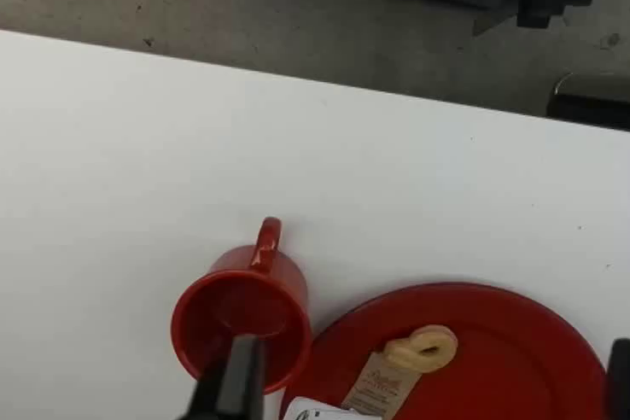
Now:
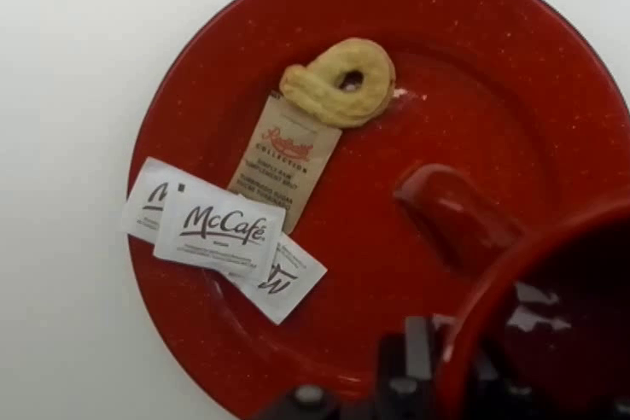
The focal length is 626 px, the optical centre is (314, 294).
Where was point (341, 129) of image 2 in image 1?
[421, 373]
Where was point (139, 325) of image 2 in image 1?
out of view
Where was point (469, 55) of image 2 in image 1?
[506, 336]
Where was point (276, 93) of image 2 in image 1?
[379, 353]
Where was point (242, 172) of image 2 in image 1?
[353, 395]
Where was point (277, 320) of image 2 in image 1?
out of view
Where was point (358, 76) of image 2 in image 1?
[435, 349]
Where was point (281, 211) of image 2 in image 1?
[379, 418]
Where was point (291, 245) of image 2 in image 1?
out of view
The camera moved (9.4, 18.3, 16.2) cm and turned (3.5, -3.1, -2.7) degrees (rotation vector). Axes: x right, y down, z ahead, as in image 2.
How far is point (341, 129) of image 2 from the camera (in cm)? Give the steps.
Match in image 1: (421, 373)
Lens distortion: small
Corrected for the turn = (421, 373) rotated by (-3.5, 3.1, 2.7) degrees = (453, 419)
Disparity in y = 419 − 129 = 290 px
Pixels from centre = 419 − 294 = 125 px
Depth = (focal length × move down − pixels from centre × move ahead) / disparity = (626 × 18.3 − 125 × 16.2) / 290 = (11455.8 − 2025) / 290 = 9430.8 / 290 = 32.5 cm
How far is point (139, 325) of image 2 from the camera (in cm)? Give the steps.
Match in image 1: out of view, so can't triangulate
Depth by eye ≈ 37.5 cm
